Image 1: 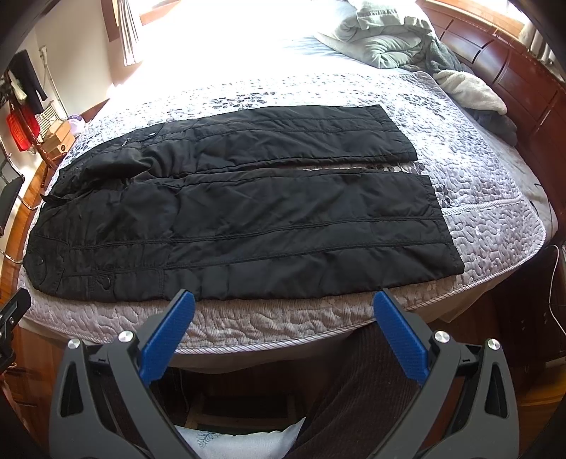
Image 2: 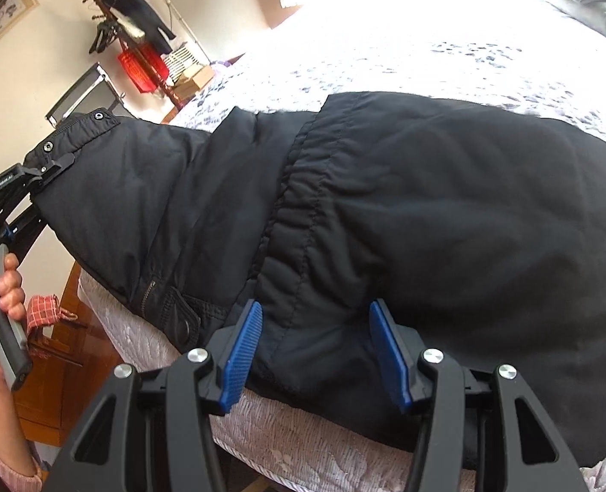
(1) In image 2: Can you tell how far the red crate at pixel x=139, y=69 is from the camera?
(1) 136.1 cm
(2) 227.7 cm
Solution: 1
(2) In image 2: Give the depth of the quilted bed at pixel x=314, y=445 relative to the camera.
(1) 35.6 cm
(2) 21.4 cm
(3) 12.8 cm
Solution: 3
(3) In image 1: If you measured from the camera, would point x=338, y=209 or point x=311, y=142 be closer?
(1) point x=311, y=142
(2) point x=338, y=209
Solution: 2
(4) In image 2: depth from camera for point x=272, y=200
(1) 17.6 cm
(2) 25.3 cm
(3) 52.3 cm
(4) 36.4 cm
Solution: 1
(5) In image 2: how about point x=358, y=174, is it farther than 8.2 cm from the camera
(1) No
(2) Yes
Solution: 2
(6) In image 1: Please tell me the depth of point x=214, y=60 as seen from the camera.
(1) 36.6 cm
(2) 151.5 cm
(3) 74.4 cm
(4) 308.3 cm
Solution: 3
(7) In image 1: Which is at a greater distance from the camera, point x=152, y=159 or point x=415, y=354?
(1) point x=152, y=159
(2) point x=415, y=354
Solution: 1
